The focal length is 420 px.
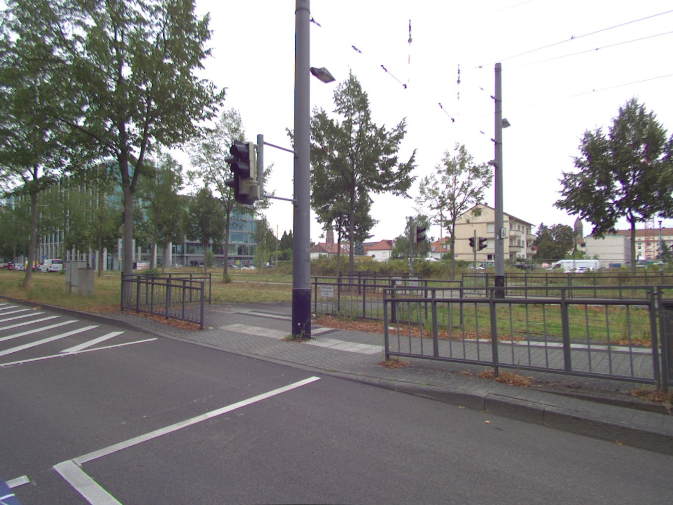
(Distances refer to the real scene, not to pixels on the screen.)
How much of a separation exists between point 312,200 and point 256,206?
18.1 m

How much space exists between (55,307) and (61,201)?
3968 centimetres

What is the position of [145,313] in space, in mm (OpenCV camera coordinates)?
(-4589, 1423, 9755)

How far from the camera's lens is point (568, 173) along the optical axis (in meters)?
24.5

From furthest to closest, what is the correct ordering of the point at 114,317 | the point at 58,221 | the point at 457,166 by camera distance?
the point at 58,221
the point at 457,166
the point at 114,317

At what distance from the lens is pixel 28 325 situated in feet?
29.2

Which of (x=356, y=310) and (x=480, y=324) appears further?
(x=356, y=310)

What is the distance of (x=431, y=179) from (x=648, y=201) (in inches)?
493

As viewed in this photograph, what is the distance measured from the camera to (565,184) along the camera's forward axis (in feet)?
81.5

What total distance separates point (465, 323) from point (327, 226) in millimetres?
29175

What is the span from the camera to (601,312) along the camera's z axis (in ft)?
38.8

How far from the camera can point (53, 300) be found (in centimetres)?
1260

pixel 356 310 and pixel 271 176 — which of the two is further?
pixel 271 176

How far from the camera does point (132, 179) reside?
1161cm

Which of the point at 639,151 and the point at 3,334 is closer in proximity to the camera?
the point at 3,334

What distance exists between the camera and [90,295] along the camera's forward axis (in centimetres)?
1348

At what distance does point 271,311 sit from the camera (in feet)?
35.5

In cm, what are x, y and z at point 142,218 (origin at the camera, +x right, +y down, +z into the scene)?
(-2941, -500, 6161)

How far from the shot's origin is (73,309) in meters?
10.8

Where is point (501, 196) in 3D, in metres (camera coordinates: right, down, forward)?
(6.12, -2.02, 16.16)

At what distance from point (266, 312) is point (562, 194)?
21234 millimetres

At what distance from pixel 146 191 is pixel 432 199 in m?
20.8

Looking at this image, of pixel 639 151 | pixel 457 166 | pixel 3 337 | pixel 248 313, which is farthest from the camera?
pixel 457 166
